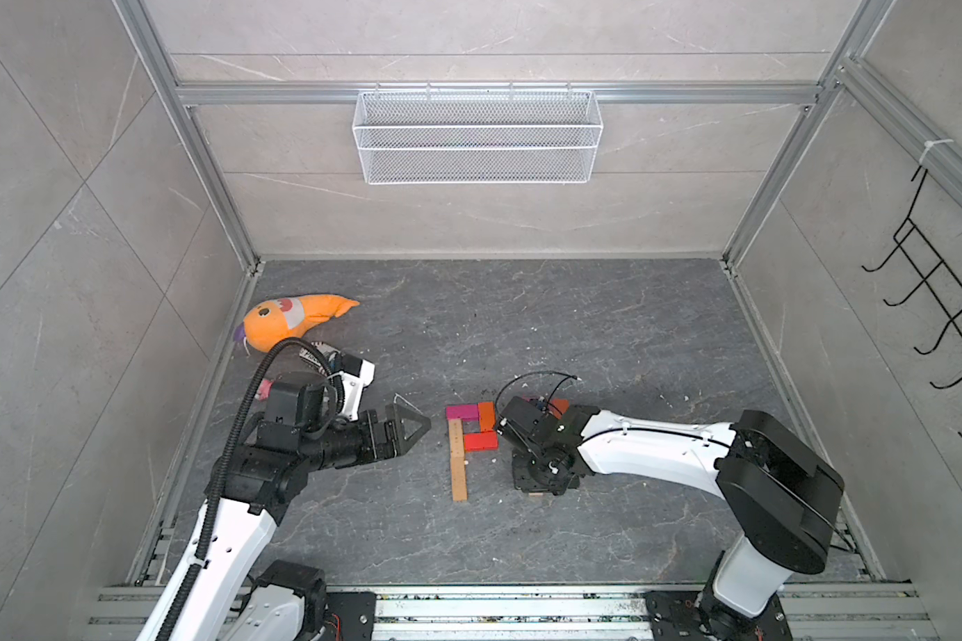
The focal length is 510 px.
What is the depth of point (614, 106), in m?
0.977
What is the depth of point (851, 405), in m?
0.920
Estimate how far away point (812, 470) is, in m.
0.482
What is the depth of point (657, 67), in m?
0.918
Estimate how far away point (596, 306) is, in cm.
114.2
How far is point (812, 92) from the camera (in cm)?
93.9
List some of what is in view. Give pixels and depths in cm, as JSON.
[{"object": "aluminium rail", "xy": [409, 620], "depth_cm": 76.2}, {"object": "black wire hook rack", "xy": [932, 270], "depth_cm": 73.7}]
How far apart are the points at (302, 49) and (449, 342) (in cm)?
61.6
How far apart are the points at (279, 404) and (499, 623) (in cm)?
48.7
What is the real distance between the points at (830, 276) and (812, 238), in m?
0.087
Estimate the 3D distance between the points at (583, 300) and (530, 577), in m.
0.585
